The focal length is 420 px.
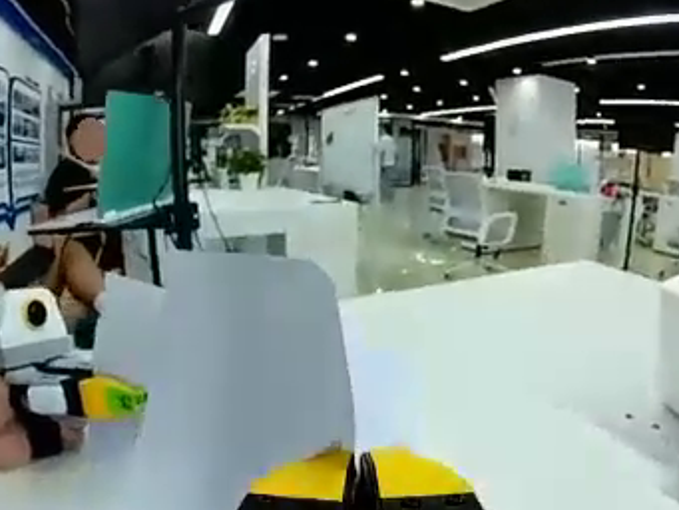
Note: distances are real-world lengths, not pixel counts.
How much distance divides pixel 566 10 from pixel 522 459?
4699 mm

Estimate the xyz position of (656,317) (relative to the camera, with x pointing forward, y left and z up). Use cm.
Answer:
(58.4, -55.9, -11.0)

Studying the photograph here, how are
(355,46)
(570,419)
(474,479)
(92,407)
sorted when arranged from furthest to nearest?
(355,46) > (570,419) > (474,479) > (92,407)

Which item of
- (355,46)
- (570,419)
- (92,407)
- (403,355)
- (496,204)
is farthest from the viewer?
(355,46)

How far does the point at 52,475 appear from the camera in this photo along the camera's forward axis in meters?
0.262

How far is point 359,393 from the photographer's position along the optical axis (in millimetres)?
432

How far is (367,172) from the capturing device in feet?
8.475

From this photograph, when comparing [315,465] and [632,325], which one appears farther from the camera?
[632,325]

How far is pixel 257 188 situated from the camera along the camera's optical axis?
3301 mm

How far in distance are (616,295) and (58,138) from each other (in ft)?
17.367

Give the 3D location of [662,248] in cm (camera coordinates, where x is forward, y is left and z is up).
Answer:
(393.1, -383.7, 10.1)

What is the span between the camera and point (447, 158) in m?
5.102

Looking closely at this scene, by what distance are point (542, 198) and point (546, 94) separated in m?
2.199

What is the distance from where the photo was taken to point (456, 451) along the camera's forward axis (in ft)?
1.077

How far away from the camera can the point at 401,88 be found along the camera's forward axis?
5006 mm

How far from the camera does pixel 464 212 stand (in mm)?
3402

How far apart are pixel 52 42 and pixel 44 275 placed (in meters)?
3.765

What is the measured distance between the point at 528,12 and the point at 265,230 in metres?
3.780

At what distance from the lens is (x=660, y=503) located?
8.45 inches

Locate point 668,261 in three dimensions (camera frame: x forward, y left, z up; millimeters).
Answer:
(3626, -3645, -62)

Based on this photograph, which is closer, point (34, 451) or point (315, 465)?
point (315, 465)

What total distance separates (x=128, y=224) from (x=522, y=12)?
452.5 centimetres
